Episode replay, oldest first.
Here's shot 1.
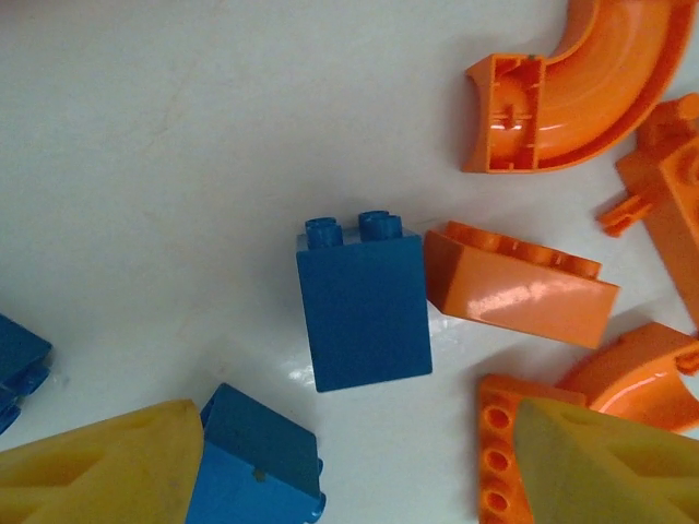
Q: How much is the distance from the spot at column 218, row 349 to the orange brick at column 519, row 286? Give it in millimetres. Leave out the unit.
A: 94
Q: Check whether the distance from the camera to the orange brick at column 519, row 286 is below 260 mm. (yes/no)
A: Yes.
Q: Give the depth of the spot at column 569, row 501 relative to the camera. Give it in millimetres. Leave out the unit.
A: 72
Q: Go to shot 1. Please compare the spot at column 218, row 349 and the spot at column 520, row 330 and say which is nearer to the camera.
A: spot at column 520, row 330
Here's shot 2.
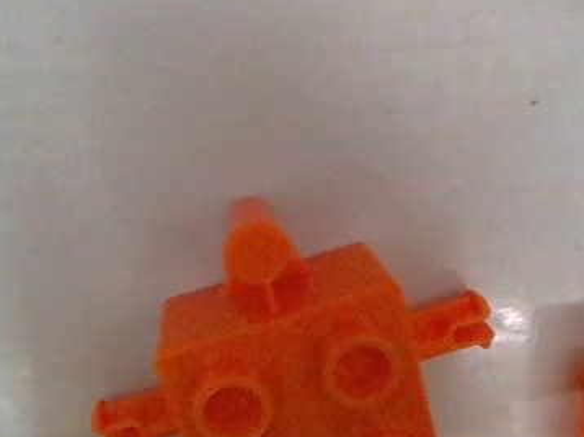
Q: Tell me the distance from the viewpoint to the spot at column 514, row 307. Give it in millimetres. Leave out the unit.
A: 101
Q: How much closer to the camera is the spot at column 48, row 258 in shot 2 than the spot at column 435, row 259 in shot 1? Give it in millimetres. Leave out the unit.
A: 34
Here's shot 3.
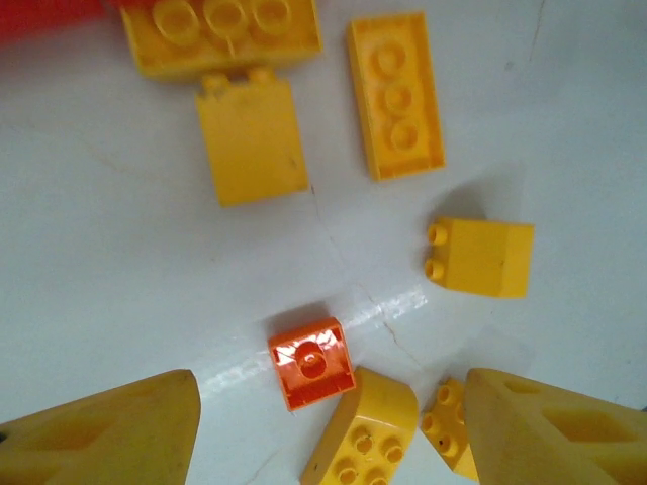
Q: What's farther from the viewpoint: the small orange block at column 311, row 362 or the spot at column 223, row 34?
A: small orange block at column 311, row 362
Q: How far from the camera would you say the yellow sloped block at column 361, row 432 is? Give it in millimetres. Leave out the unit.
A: 170
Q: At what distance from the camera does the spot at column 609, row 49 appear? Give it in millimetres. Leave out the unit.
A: 193
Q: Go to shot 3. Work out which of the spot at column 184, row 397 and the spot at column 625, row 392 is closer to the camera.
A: spot at column 184, row 397
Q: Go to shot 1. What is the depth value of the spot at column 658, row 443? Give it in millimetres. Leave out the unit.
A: 70
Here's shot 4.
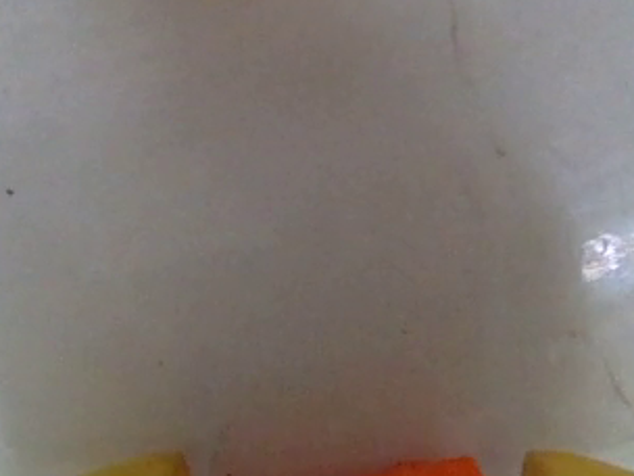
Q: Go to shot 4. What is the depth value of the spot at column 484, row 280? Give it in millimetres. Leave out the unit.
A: 92
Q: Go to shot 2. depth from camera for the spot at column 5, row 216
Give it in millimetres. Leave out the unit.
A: 89
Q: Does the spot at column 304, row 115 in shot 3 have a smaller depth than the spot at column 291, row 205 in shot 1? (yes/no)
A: No.
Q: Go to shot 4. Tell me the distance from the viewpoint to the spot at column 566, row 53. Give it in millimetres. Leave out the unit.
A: 84
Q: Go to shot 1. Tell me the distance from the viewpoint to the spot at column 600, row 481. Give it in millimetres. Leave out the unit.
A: 63
